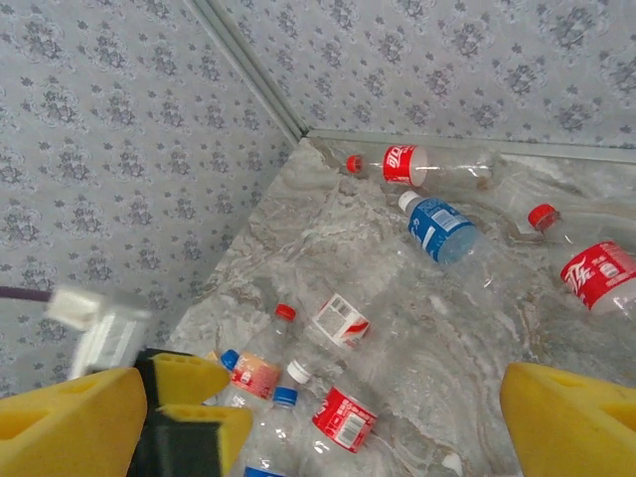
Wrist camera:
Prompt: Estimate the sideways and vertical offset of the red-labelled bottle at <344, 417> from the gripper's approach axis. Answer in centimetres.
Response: Right by 2.7 centimetres, down by 28.3 centimetres.

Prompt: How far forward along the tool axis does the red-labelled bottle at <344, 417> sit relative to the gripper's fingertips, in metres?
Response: Roughly 0.227 metres.

